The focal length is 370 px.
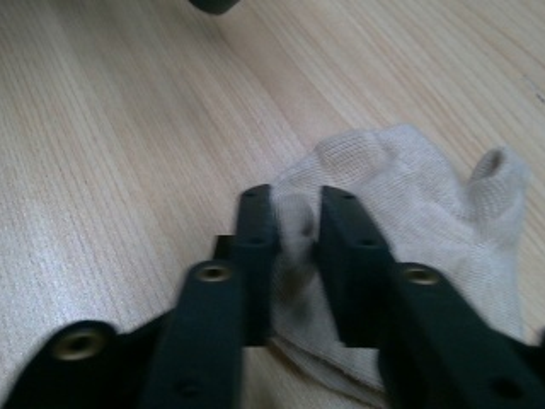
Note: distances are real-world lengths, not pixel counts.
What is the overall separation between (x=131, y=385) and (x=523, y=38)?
0.237 meters

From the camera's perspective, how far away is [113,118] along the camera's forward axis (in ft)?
0.443

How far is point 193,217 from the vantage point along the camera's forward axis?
0.122 metres

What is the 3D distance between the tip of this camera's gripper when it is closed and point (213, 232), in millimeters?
27

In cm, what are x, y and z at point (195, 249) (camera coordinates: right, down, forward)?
(-2.5, 1.4, 11.7)

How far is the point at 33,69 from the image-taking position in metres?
0.140

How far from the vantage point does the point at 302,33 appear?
17.2 centimetres

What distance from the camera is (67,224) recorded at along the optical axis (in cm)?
11.5

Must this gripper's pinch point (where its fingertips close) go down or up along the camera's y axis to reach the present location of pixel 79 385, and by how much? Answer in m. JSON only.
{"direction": "down", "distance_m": 0.017}

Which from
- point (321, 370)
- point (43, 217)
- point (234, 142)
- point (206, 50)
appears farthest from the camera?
point (206, 50)

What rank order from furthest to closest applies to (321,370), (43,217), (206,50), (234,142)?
(206,50) > (234,142) > (43,217) > (321,370)

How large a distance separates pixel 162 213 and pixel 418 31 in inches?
6.09

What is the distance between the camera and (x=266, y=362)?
0.097 m

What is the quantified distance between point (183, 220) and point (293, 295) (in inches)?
1.81

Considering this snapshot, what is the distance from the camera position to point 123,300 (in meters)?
0.107

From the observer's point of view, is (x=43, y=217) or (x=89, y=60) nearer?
(x=43, y=217)

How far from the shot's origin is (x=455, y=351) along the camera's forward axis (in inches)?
1.92

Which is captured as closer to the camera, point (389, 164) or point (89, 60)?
point (389, 164)

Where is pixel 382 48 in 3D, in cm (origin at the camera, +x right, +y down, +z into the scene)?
(5.2, -7.4, 17.5)

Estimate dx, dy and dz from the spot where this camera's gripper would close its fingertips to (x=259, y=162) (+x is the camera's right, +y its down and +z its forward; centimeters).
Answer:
(-1.1, -2.2, 2.3)

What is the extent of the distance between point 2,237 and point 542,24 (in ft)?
0.885

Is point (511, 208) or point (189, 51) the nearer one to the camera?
point (511, 208)

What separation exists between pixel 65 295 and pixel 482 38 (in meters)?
0.218

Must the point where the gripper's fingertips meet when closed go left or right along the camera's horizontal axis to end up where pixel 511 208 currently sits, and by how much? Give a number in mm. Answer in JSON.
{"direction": "right", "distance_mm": 64}

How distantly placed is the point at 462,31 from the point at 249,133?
0.434 ft

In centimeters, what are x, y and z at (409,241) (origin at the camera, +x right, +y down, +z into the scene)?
(3.8, 1.0, 10.3)

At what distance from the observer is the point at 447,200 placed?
109mm
